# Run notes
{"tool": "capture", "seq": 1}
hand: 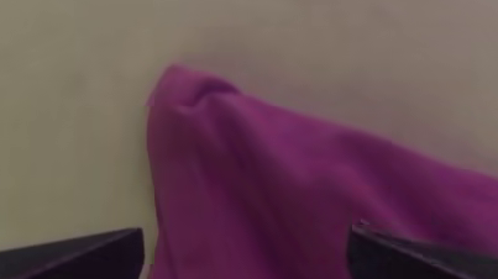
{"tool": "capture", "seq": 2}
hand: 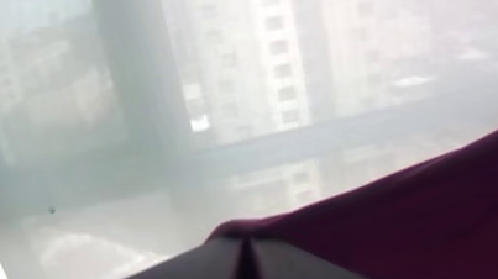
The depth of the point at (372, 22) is 88.5 centimetres.
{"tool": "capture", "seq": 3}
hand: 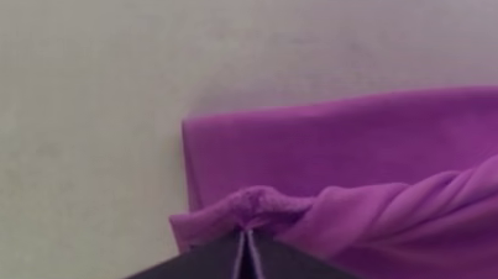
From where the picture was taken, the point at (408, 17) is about 24.4 centimetres away.
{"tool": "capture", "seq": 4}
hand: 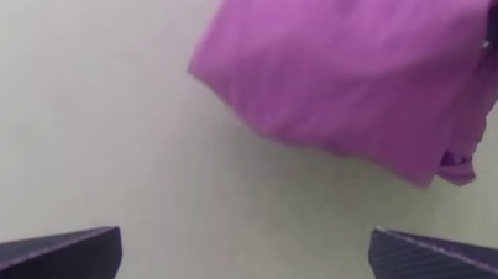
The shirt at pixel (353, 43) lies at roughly 19.6 centimetres from the camera.
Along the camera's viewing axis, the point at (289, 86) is 21.4 centimetres out.
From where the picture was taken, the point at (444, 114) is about 20.0 centimetres away.
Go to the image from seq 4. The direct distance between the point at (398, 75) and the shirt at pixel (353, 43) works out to 2.6 centimetres.
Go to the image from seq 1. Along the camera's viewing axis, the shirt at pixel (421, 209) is 18.8 centimetres out.
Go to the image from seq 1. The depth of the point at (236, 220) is 18.2 centimetres.
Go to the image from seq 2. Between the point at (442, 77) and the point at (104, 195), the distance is 85.0 centimetres.
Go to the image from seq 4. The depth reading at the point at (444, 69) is 19.1 centimetres.
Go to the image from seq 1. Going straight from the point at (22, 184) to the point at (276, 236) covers 12.4 centimetres.
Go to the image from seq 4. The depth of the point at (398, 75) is 19.2 centimetres.
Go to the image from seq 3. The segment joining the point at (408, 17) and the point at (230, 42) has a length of 11.3 centimetres.
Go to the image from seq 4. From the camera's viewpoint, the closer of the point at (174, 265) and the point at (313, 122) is the point at (313, 122).
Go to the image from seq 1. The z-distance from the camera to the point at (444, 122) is 22.0 centimetres.
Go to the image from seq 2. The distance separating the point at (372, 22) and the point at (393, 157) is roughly 33.3 centimetres.
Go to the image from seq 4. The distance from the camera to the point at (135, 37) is 31.0 centimetres.
